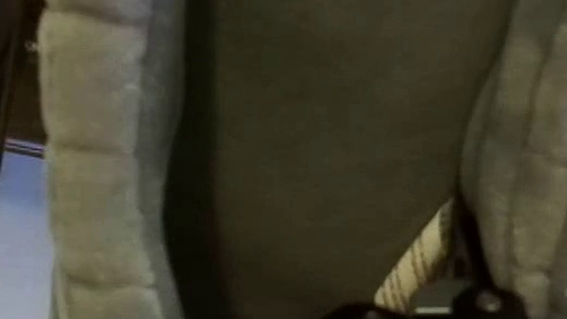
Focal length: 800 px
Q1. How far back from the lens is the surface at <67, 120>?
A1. 12 centimetres

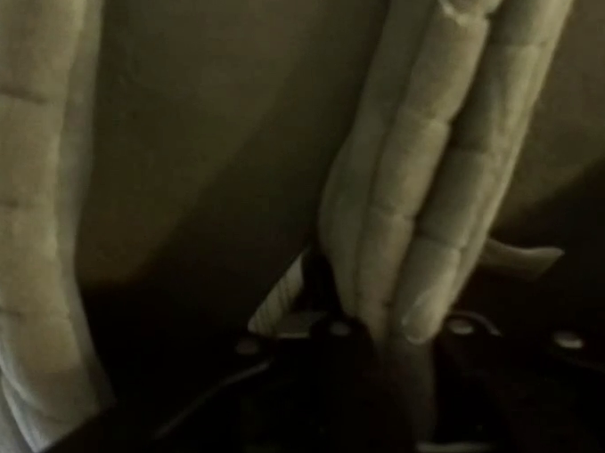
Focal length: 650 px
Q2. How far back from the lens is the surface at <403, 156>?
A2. 13 centimetres

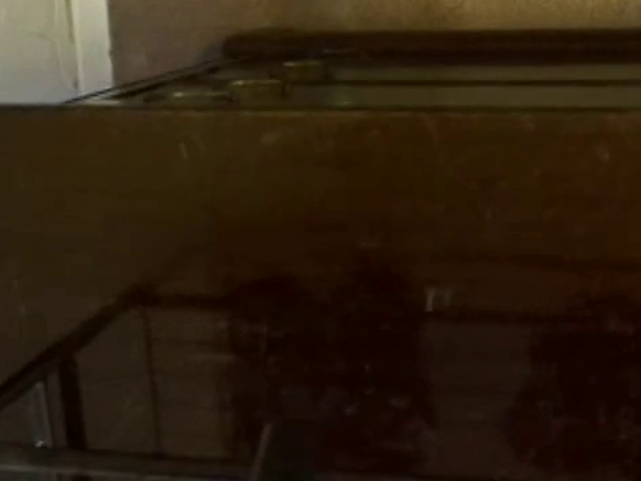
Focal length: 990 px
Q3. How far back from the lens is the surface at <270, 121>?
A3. 63 centimetres

